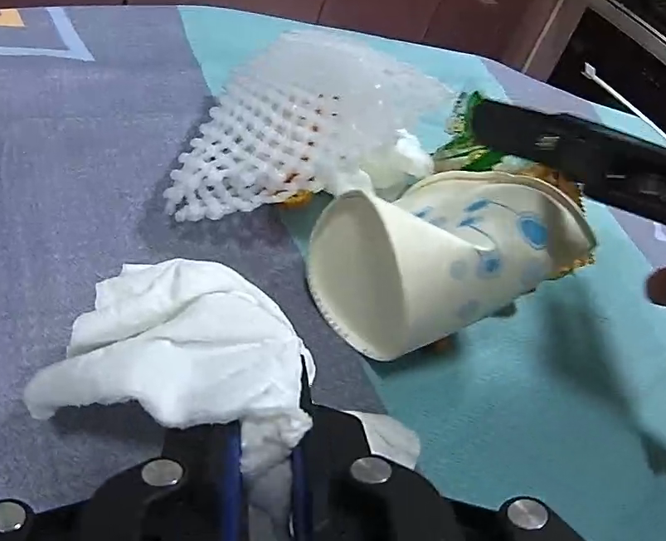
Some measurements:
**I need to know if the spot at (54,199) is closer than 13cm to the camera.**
No.

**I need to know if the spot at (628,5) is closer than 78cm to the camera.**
No.

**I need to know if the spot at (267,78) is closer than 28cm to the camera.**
Yes.

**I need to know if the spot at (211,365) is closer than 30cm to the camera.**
Yes.

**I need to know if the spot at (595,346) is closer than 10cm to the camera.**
No.

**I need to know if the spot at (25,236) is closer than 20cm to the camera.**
Yes.

